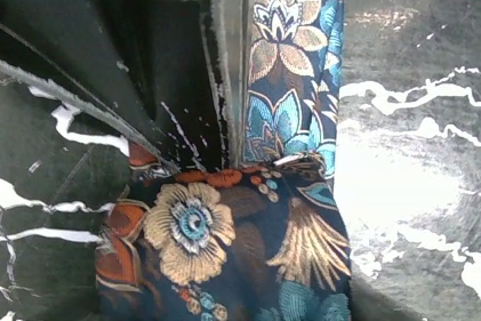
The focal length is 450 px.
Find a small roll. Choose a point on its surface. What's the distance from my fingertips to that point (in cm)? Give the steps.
Where the fingertips would meet: at (240, 268), depth ≈ 14.9 cm
Small roll: at (225, 269), depth ≈ 9.3 cm
Ahead = object depth − fingertip depth = 9.3 − 14.9 = -5.6 cm
Right of the fingertips ≈ -0.2 cm
Down from the fingertips ≈ -0.7 cm
Total distance = √(ahead² + right² + down²) = √((-5.6)² + (-0.2)² + (-0.7)²) = 5.6 cm
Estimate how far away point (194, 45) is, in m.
0.084
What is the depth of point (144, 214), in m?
0.095
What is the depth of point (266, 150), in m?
0.144
